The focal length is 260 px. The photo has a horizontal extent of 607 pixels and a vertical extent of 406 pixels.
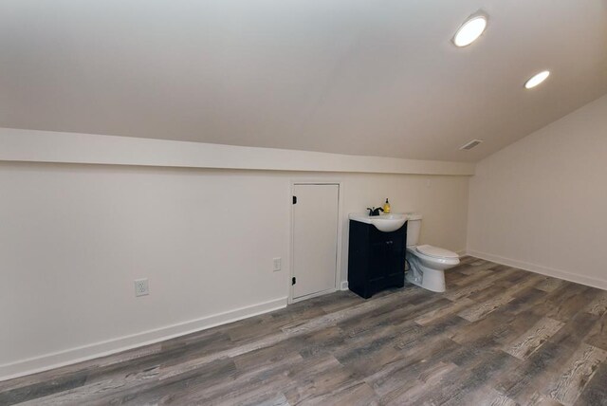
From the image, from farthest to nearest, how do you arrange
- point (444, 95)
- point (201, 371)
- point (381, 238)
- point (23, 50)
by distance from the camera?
point (381, 238)
point (444, 95)
point (201, 371)
point (23, 50)

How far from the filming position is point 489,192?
382cm

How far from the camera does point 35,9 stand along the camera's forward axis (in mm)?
1030

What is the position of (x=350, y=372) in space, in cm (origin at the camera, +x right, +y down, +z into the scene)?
(30, 108, 167)

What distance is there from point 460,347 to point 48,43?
116 inches

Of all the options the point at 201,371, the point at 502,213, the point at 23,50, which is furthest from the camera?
the point at 502,213

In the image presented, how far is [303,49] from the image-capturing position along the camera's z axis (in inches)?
57.1

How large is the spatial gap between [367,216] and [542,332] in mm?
1673

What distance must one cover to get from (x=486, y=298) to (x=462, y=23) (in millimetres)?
2497

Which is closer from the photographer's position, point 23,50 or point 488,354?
point 23,50

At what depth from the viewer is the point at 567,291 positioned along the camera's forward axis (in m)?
2.84

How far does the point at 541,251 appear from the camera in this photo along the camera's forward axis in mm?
3367

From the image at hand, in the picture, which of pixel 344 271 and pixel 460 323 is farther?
pixel 344 271

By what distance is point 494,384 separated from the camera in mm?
1584

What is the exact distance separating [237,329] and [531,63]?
310 centimetres

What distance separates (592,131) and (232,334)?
4233mm

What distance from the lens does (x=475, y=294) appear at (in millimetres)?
2756

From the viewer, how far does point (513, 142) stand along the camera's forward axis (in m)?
3.49

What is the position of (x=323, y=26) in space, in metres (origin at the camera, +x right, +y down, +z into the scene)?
(0.10, -0.91, 1.35)

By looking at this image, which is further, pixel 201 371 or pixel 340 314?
pixel 340 314

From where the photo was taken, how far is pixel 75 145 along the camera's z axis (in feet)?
5.27

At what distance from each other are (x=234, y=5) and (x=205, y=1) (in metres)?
0.12

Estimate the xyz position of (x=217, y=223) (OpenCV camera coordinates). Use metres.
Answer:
(-0.70, 0.17, 2.14)
